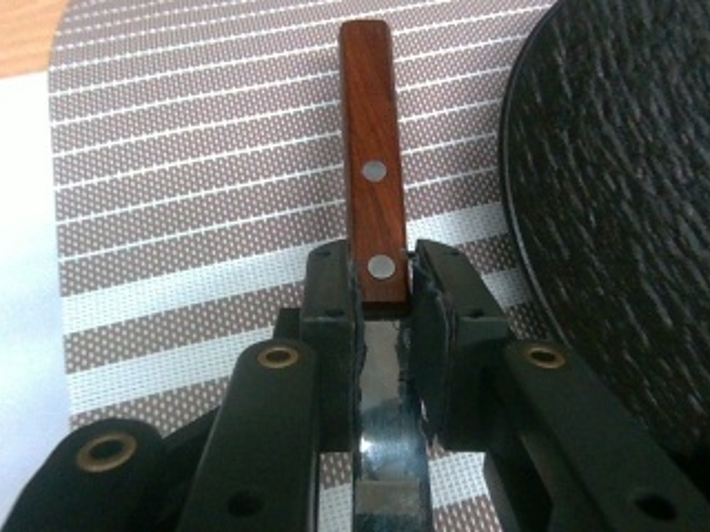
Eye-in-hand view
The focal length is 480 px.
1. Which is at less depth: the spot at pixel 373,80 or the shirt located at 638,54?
I can't spot any shirt.
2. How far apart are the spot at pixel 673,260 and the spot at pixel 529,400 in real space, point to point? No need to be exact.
Roughly 10 cm.
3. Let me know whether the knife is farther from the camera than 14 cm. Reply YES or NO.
NO
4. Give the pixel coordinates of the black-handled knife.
I don't see any black-handled knife in this image.
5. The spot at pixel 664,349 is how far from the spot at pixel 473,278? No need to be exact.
I'd say 7 cm.
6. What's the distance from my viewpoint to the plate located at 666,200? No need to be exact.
15 cm, roughly.
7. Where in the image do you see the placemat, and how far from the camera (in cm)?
200,142, 16 cm
